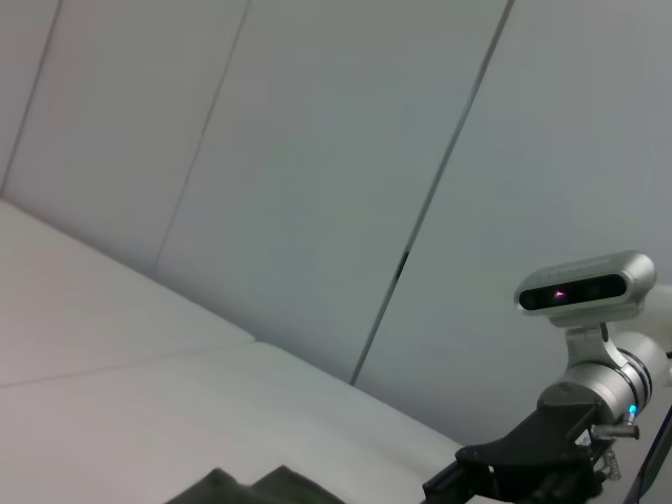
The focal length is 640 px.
Input: Estimate the camera's range to point 119,213.
A. 1113mm
B. 4035mm
C. 585mm
D. 2119mm
Output: A
Input: Let me know whether point 504,173 is farther from the camera than 600mm.
A. No
B. Yes
Output: B
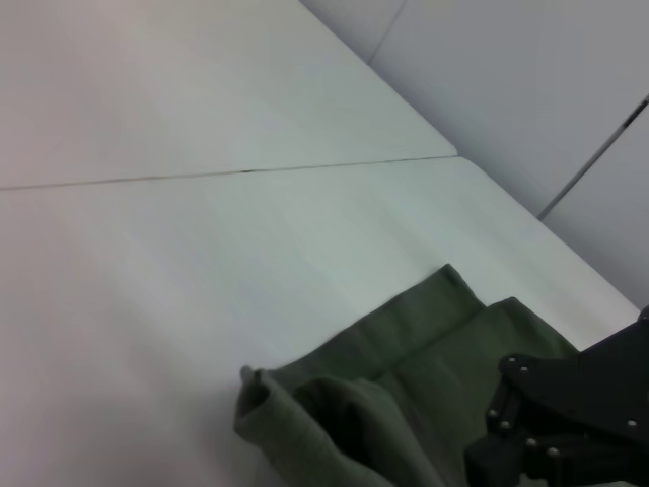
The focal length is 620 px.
Input: Estimate the camera's range to point 244,289.
A. 241mm
B. 127mm
C. 457mm
Output: C
Input: Let me know whether point 611,59 is farther from the camera than 1000mm.
A. No
B. Yes
Output: A
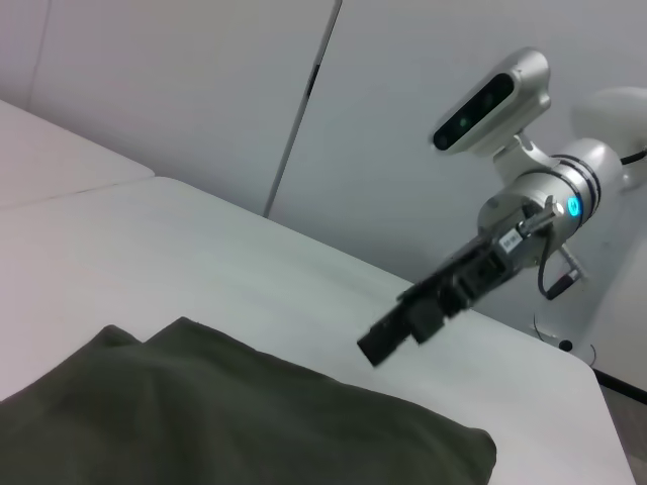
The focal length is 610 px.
Input: Estimate the camera's range to point 639,434.
A. 1103mm
B. 536mm
C. 2268mm
Output: C
Input: Let me know whether point 306,381 is farther from the camera than 300mm.
A. No
B. Yes
Output: B
